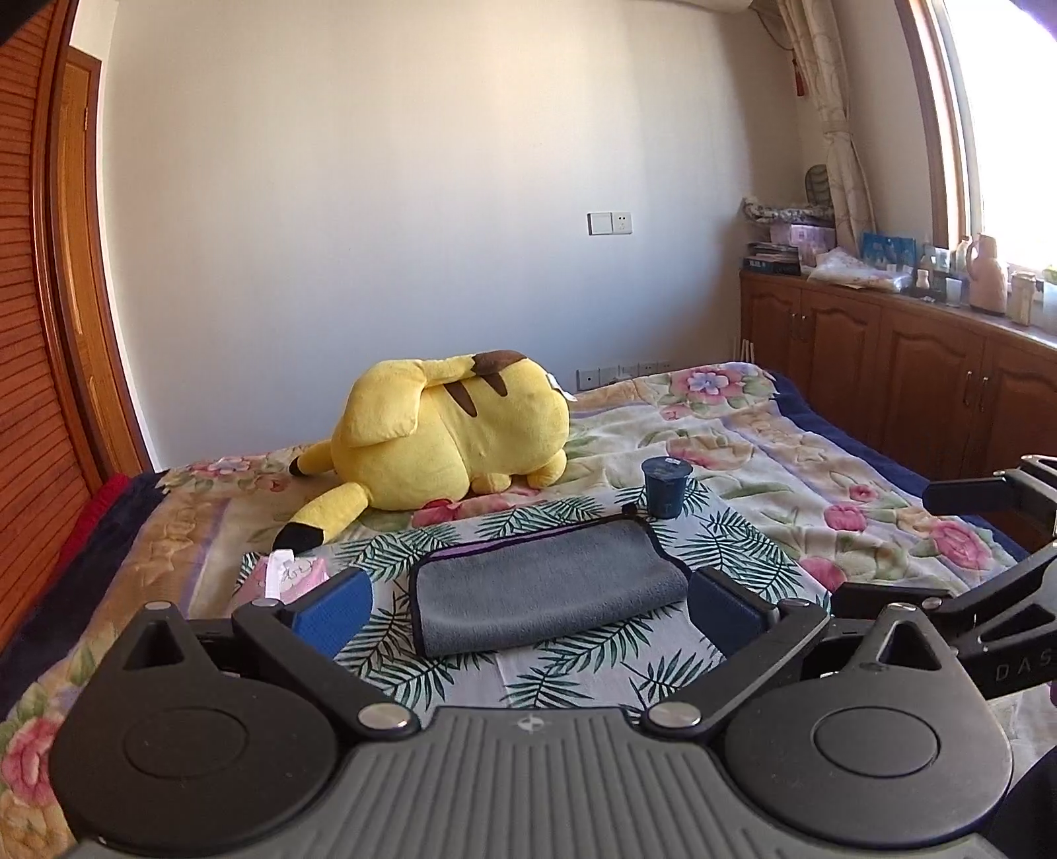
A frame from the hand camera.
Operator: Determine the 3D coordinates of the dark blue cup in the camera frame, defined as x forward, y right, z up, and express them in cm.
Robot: (62.7, 17.2, -1.9)
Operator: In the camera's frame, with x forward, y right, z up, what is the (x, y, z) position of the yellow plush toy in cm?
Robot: (72.2, -16.4, 4.0)
